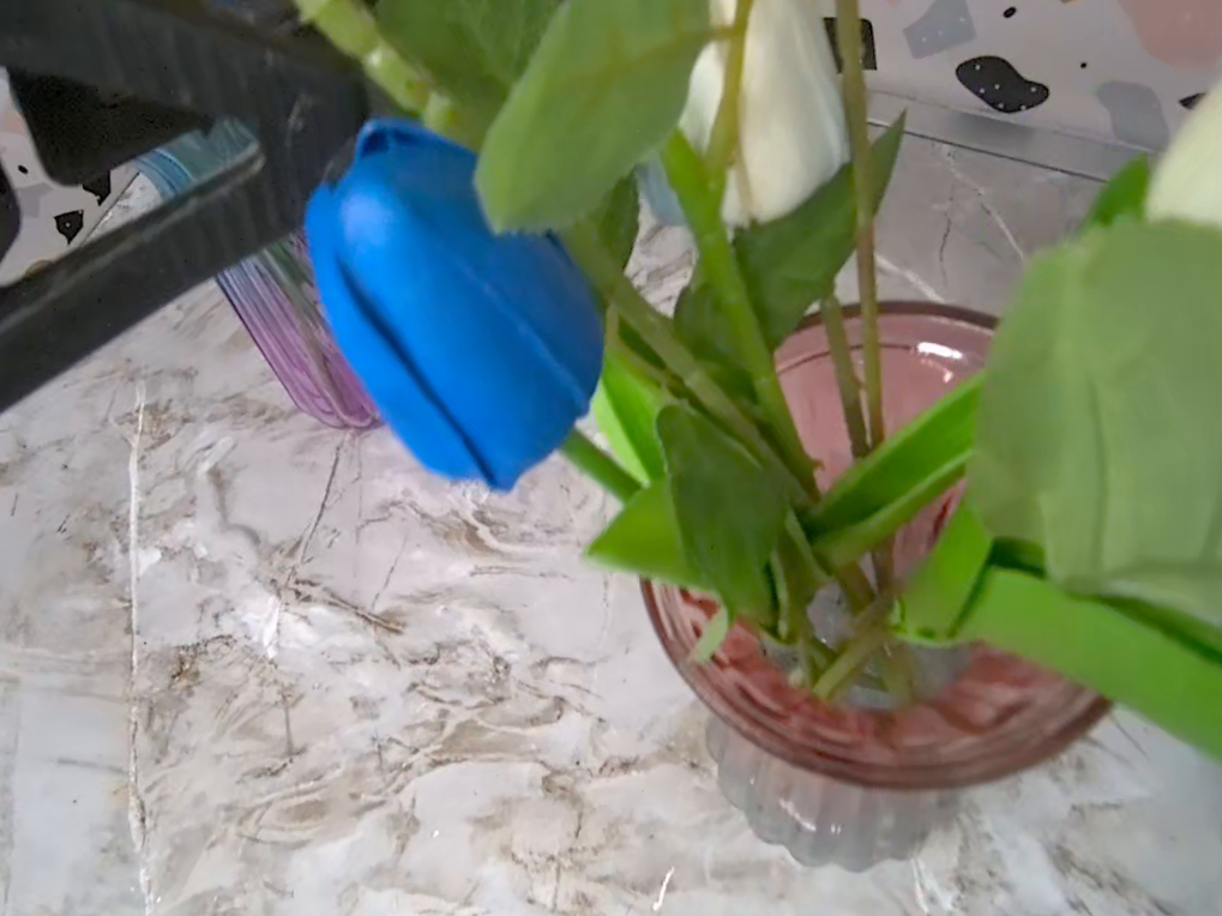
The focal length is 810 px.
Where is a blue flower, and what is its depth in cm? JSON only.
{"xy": [462, 311], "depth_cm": 9.5}
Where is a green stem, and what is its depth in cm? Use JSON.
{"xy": [862, 170], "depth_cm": 14.2}
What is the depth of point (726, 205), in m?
0.137
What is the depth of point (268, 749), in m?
0.429
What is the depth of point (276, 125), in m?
0.102
